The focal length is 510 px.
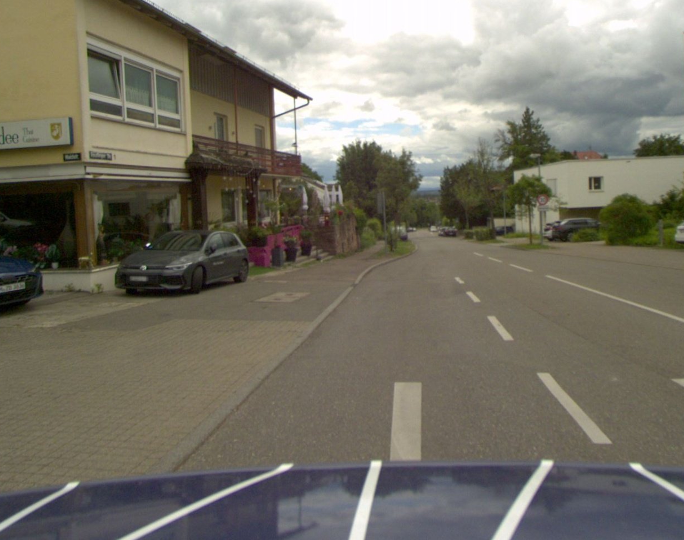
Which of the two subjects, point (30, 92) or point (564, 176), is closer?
point (30, 92)

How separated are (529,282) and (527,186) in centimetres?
1796

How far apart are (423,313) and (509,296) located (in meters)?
2.51

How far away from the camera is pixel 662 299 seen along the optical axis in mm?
9558

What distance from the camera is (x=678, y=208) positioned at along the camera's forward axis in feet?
130

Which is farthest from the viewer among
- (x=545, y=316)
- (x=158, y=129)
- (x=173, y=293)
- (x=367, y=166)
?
(x=367, y=166)

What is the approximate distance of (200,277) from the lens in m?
11.7

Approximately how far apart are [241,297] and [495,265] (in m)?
10.3

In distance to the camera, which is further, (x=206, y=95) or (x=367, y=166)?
(x=367, y=166)

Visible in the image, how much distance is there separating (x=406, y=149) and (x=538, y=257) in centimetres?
1180

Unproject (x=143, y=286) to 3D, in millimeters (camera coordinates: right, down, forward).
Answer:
(-4204, 286, 11329)

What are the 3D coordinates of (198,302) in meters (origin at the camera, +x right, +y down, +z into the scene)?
(-3.02, 0.63, 11.24)

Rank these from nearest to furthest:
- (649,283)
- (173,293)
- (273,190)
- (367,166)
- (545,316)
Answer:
(545,316)
(173,293)
(649,283)
(273,190)
(367,166)

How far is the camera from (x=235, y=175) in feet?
57.6

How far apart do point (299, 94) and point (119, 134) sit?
12035mm

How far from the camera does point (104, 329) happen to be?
340 inches

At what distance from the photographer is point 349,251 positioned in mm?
30783

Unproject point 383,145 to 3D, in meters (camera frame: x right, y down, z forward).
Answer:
(6.67, -19.20, 75.60)

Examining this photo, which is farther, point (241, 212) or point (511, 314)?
point (241, 212)

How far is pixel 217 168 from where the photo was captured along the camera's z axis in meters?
15.8

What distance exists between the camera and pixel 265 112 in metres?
24.4

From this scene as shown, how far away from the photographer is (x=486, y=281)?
1339cm

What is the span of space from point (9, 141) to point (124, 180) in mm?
2457
